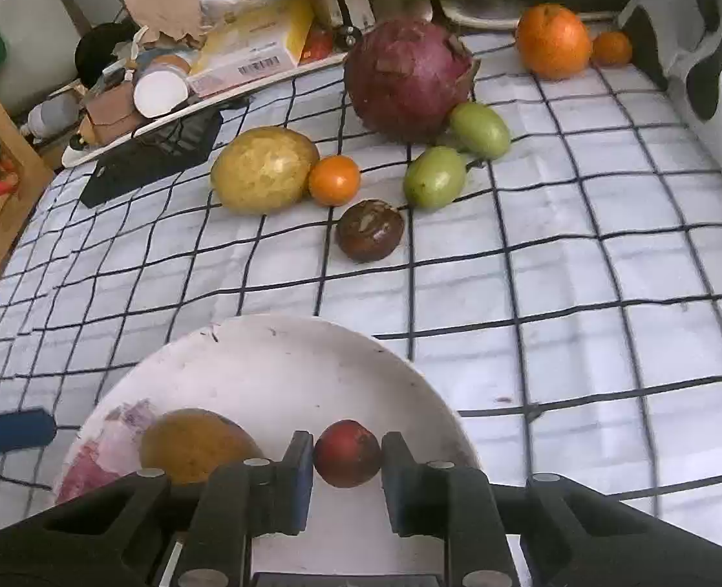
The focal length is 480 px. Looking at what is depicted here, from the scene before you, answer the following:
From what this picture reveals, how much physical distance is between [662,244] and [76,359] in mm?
352

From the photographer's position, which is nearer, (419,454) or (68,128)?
(419,454)

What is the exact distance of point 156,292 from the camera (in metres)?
0.293

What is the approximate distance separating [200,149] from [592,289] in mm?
310

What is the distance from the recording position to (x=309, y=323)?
0.639ft

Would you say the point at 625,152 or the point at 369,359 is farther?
the point at 625,152

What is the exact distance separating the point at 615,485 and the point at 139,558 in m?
0.155

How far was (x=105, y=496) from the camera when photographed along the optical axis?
0.073 meters

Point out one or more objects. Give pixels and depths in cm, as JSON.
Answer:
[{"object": "yellow fruit", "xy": [264, 171], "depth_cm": 25.9}, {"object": "dark brown fruit", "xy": [370, 231], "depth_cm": 23.6}, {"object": "brown oval fruit", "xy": [198, 446], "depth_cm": 16.5}, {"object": "wooden shelf", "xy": [6, 119], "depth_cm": 69.8}, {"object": "big purple-red fruit", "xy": [408, 79], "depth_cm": 24.4}, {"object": "orange", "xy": [554, 42], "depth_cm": 26.1}]

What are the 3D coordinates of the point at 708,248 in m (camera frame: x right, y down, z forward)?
(0.164, -0.024, 0.186)

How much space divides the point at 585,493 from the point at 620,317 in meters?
0.126

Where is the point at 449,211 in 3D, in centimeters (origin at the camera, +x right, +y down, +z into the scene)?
(4.6, -4.3, 24.9)

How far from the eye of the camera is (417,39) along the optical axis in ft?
0.790

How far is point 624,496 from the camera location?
143mm

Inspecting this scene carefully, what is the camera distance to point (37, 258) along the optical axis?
390 mm

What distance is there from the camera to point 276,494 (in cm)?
9.8

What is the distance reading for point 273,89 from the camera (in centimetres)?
39.7

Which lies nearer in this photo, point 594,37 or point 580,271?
point 580,271
